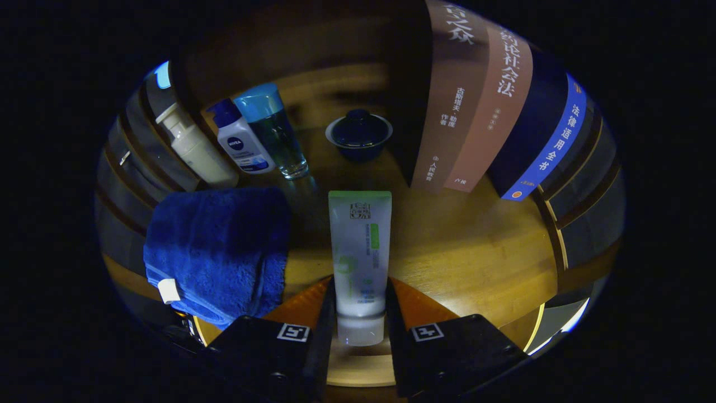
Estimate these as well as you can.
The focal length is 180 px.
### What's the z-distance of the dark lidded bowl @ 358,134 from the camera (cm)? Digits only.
17.1

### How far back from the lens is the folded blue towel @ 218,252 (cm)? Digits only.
11.0

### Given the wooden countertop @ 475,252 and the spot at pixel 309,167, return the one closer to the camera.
wooden countertop @ 475,252

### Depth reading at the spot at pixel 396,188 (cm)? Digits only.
19.3

